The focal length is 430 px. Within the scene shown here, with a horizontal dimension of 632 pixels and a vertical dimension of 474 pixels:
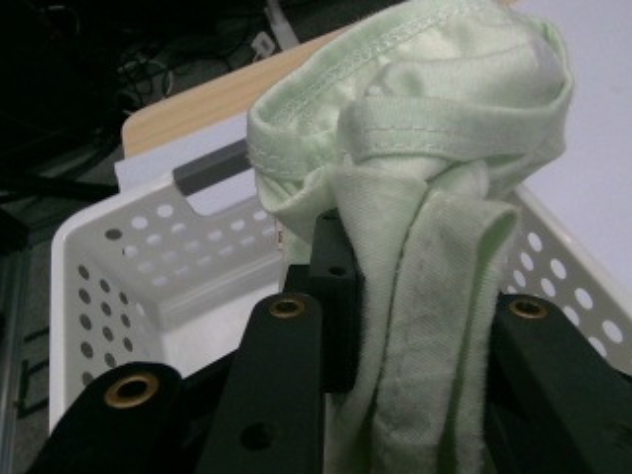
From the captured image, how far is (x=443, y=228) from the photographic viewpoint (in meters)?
0.07

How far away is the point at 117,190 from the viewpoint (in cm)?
133.3

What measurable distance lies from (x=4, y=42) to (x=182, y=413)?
1.51m

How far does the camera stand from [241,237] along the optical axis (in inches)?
10.65

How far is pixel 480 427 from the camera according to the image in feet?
0.23

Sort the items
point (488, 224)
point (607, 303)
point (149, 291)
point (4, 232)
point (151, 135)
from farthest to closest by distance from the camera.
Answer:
1. point (4, 232)
2. point (151, 135)
3. point (149, 291)
4. point (607, 303)
5. point (488, 224)

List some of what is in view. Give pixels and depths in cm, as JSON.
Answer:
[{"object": "pale green crumpled cloth garment", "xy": [407, 186], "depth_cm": 8.2}]

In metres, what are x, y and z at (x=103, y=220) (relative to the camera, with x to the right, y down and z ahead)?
(-0.110, -0.009, 0.232)

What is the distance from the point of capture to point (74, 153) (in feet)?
5.00

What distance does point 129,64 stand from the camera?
1.78 m

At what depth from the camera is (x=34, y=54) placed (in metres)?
1.26

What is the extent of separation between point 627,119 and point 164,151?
1.170 feet

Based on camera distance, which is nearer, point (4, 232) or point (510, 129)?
point (510, 129)

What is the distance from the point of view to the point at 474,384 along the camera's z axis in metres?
0.07

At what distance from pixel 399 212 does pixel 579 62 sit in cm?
33.1

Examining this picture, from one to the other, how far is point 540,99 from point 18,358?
1.29m

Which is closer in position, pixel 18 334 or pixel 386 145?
pixel 386 145

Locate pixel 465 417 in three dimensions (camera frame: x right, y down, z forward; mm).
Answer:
(26, 31, 72)
